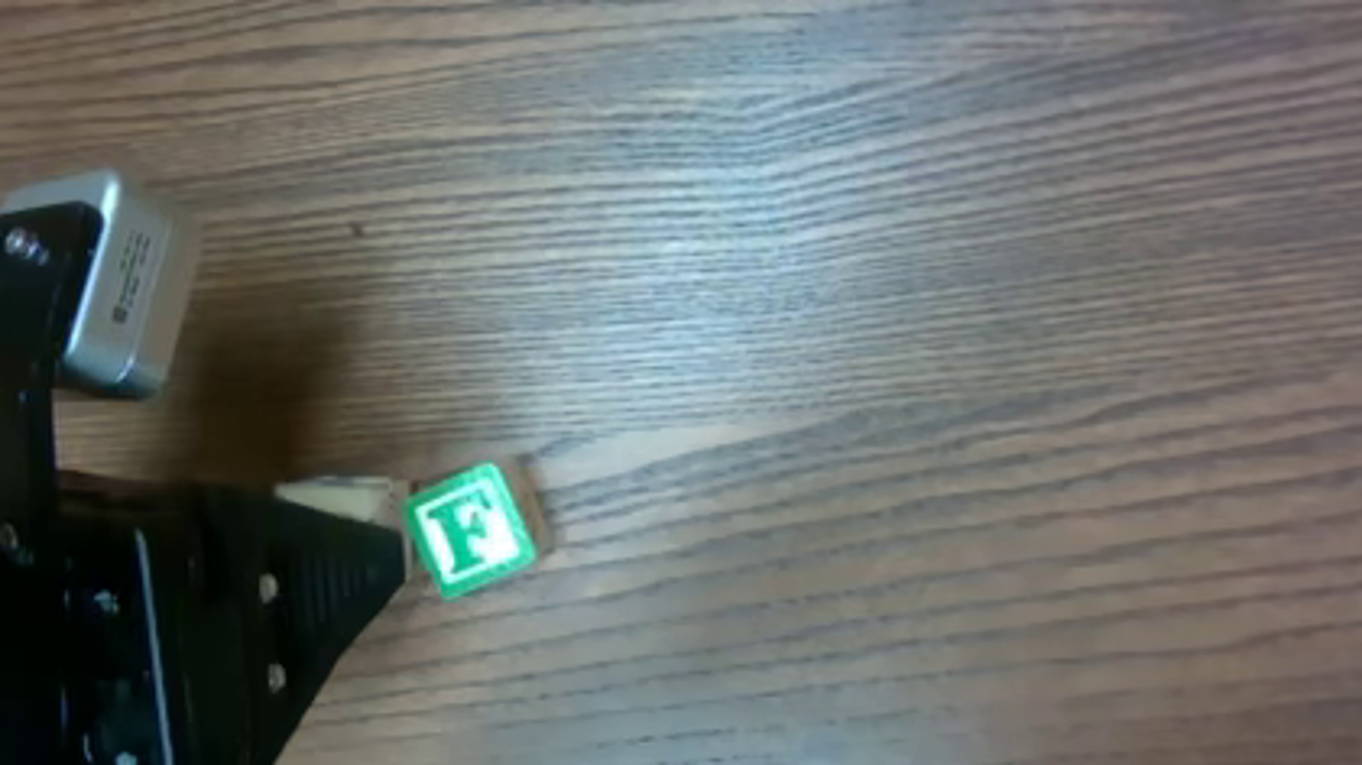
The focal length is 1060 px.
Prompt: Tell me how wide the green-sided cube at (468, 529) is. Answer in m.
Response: 0.031m

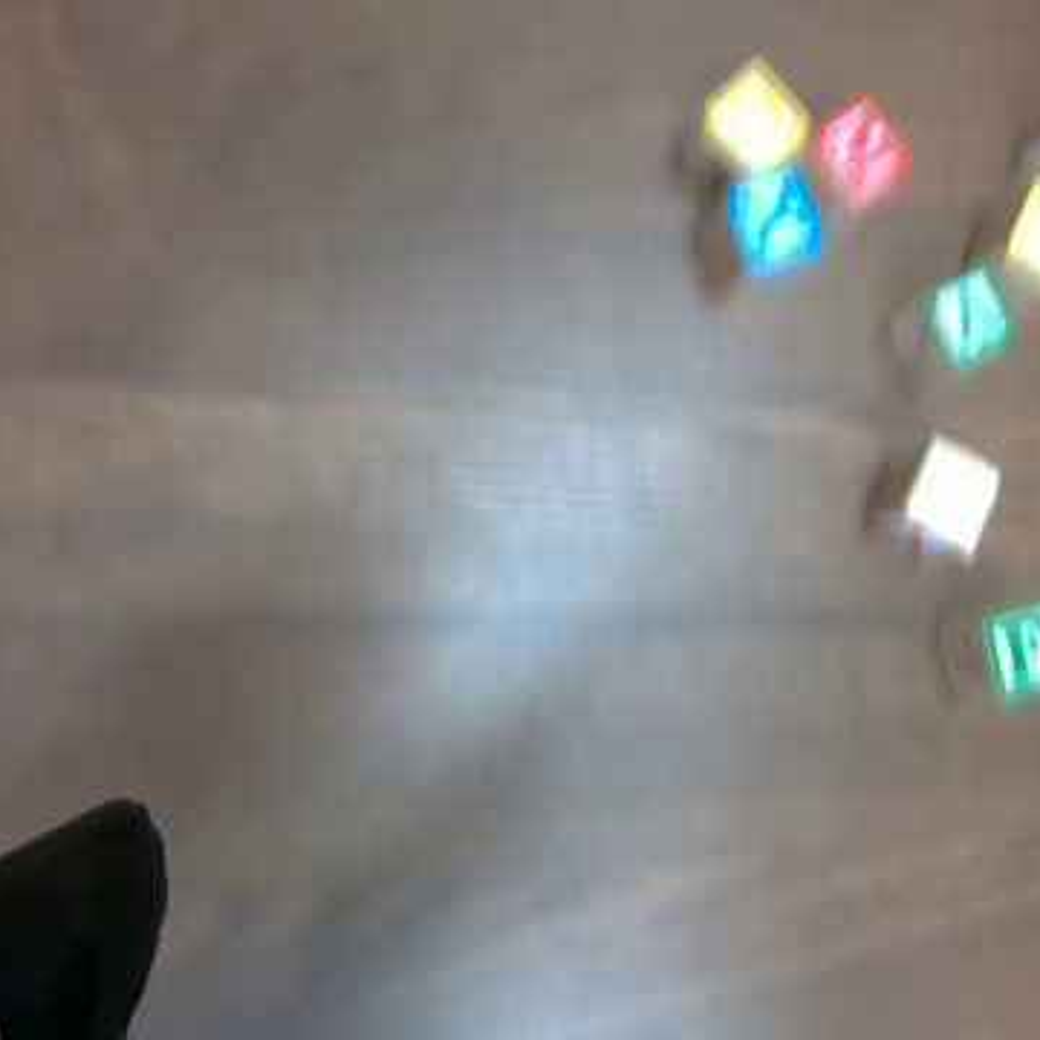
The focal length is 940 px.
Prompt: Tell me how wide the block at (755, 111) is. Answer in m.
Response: 0.034m

